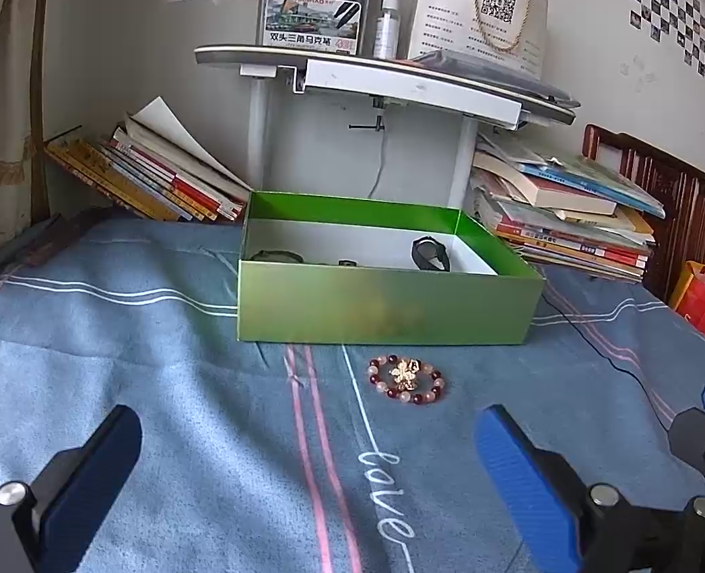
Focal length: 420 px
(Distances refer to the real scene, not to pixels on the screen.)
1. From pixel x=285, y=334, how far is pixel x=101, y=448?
10.0 inches
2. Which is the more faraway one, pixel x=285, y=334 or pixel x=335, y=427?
pixel x=285, y=334
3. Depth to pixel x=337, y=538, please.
7.3 inches
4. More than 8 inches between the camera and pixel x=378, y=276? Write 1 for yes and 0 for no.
1
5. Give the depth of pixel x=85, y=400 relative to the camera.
9.1 inches
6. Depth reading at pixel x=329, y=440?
9.9 inches
